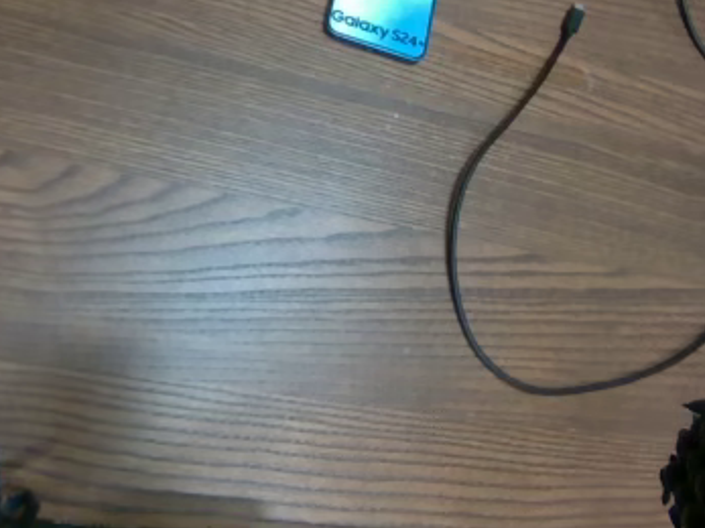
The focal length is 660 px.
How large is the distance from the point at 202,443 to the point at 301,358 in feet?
0.259

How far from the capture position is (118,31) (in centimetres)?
40.7

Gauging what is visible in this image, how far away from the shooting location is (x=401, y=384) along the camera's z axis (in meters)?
0.441

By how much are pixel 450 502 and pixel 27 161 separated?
13.46 inches

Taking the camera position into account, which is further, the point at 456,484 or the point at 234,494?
the point at 456,484

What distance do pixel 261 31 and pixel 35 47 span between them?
0.144 metres

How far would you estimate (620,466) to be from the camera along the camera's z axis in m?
0.486

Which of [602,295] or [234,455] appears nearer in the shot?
[234,455]

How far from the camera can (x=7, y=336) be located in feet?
1.208

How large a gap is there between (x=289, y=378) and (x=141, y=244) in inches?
4.88

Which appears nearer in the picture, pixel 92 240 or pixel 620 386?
pixel 92 240

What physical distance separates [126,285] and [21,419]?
94 millimetres

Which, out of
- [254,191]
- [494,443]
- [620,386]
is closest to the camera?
[254,191]

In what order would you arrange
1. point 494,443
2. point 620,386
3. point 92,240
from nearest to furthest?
point 92,240 < point 494,443 < point 620,386

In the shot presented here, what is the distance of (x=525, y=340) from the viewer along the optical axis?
1.555 feet

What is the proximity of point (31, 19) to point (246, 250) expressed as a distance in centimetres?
19.7

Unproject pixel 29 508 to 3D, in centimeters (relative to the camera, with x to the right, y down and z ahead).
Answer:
(-17.7, 13.4, 35.7)

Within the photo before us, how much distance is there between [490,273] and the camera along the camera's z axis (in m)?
0.471

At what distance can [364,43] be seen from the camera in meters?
0.455

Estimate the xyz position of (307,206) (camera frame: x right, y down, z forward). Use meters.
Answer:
(-0.030, -0.038, 0.435)

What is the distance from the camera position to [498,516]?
452mm

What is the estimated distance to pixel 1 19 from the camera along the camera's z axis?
0.385 metres

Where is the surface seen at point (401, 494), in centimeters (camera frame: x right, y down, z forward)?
(3.0, 14.7, 43.2)
